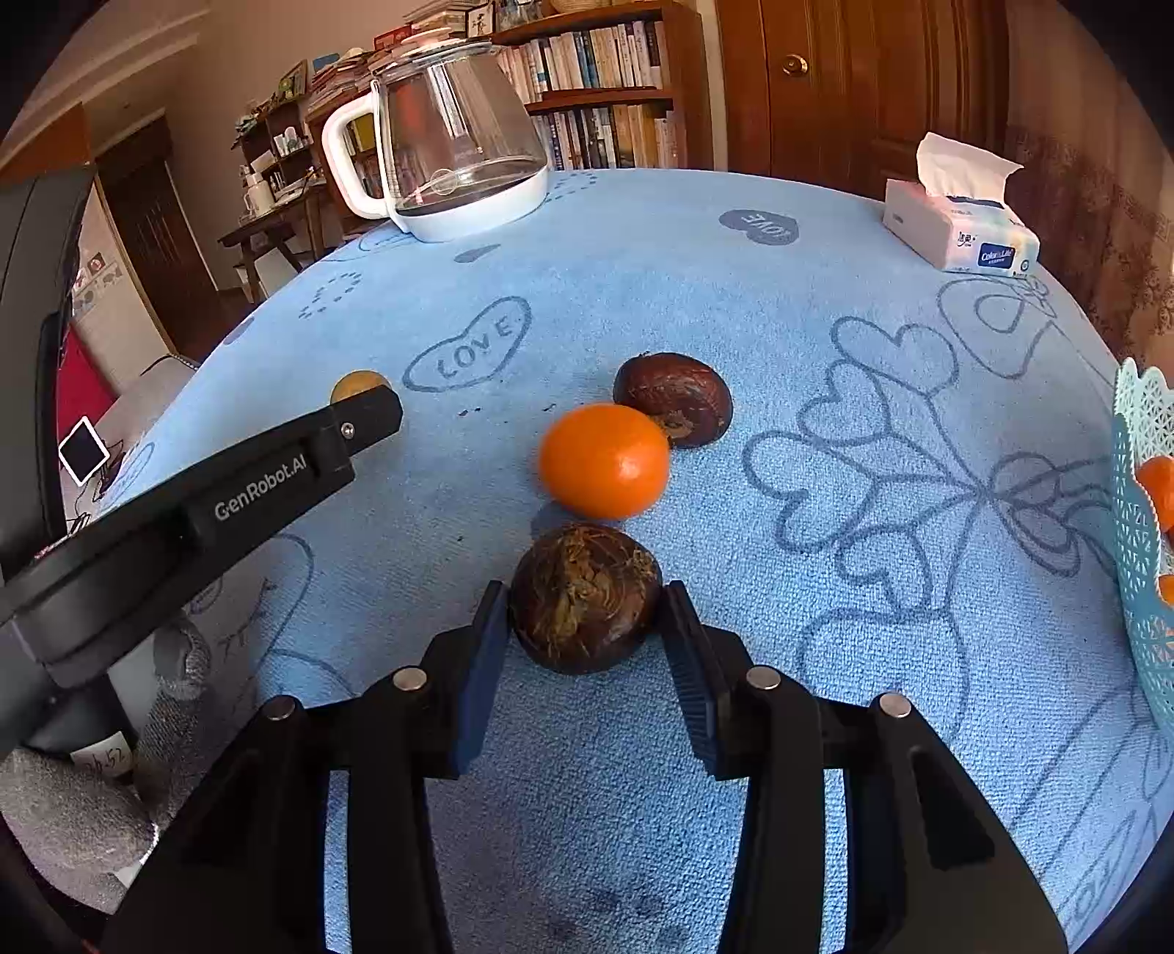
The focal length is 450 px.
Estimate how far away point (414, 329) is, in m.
0.249
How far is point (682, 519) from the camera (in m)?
0.146
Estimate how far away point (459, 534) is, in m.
0.156
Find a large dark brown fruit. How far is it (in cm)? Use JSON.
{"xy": [585, 591], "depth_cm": 10.8}
